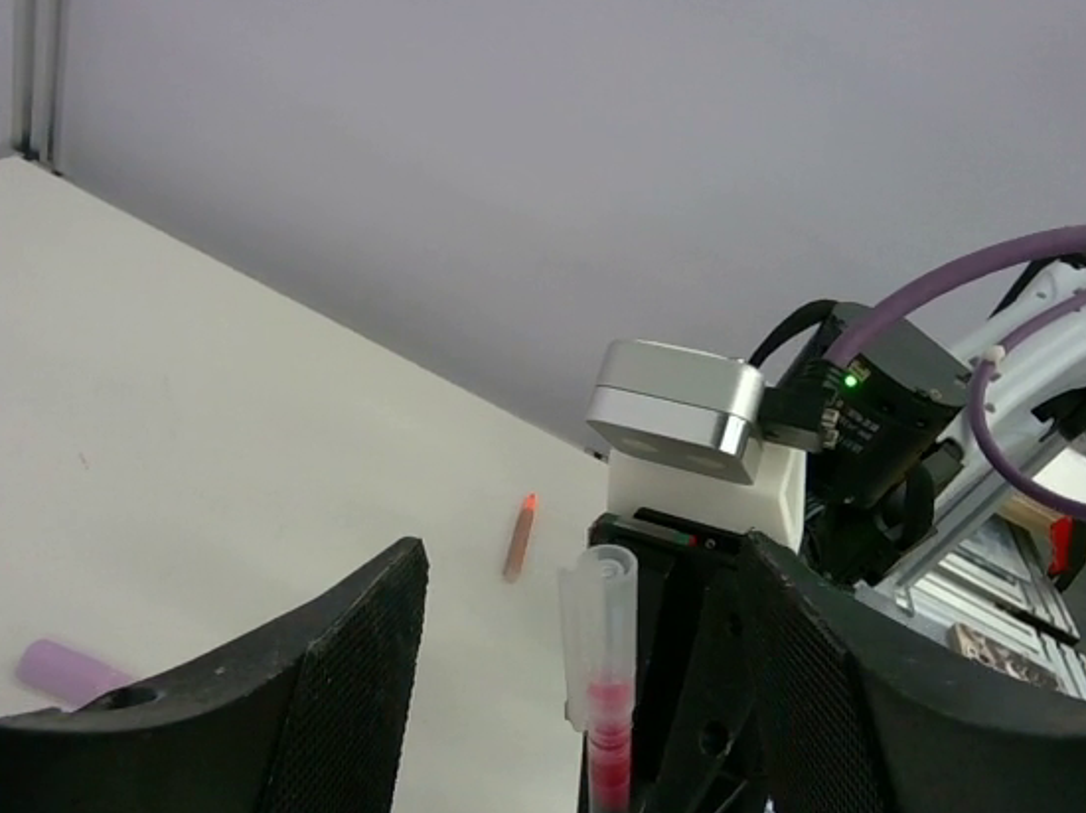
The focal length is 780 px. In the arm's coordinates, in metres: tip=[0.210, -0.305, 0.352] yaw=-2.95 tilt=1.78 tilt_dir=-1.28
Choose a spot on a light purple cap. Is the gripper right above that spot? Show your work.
Light purple cap: at (58, 669)
Where the gripper would land: (576, 553)
Error right in the picture ≈ -0.156 m
Error up in the picture ≈ 0.144 m, after correcting for the viewing angle (in raw pixels, the point is below the landing spot)
Picture right, in the arm's axes = (cos(yaw), sin(yaw)) = (cos(-2.95), sin(-2.95)) = (-0.982, -0.190)
Picture up, in the arm's axes = (-sin(yaw), cos(yaw)) = (0.190, -0.982)
Move = error right * picture right + error up * picture up = -0.156 * (-0.982, -0.190) + 0.144 * (0.190, -0.982) = (0.181, -0.112) m
Target = tip + move = (0.210, -0.305) + (0.181, -0.112) = (0.391, -0.417) m
Length of the move = sqrt(0.181^2 + (-0.112)^2) = 0.213 m
Lined up (within 0.02 m)? 0.213 >= 0.02, so no
